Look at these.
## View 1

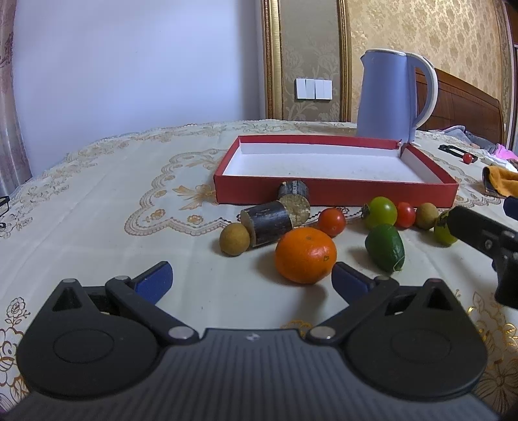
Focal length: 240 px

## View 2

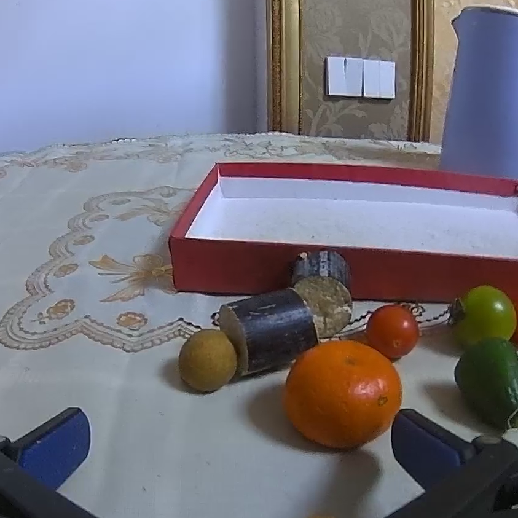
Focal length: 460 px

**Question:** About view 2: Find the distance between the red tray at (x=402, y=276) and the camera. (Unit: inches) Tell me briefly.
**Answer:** Approximately 9.8 inches.

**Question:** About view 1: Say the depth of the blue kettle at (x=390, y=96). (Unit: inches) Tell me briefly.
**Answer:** It's roughly 16.8 inches from the lens.

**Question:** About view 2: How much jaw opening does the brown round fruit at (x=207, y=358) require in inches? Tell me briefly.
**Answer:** It measures about 1.0 inches.

